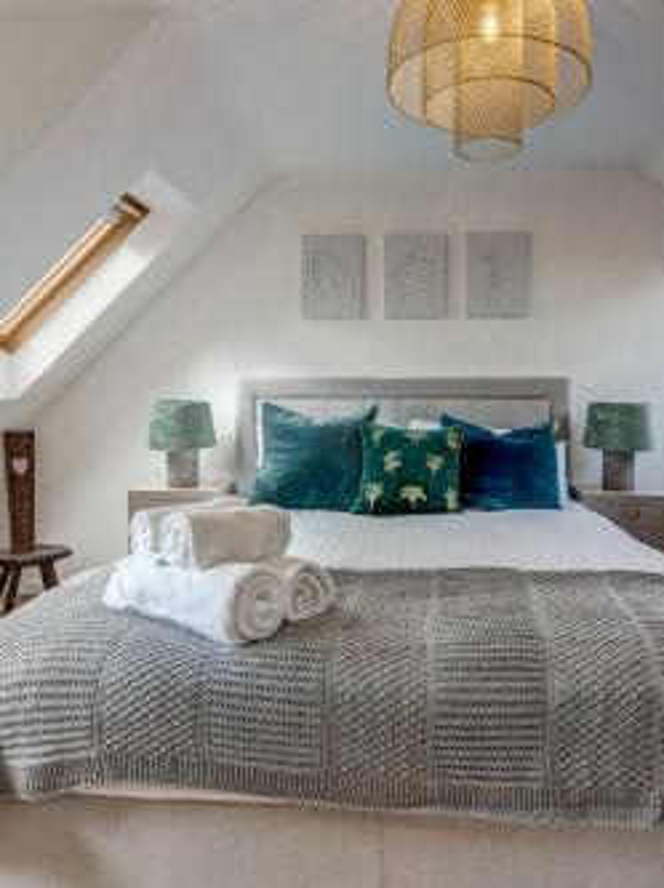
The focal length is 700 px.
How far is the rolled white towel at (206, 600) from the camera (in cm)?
140.1
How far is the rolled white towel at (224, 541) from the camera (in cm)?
150.6
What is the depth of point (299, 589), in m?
1.497
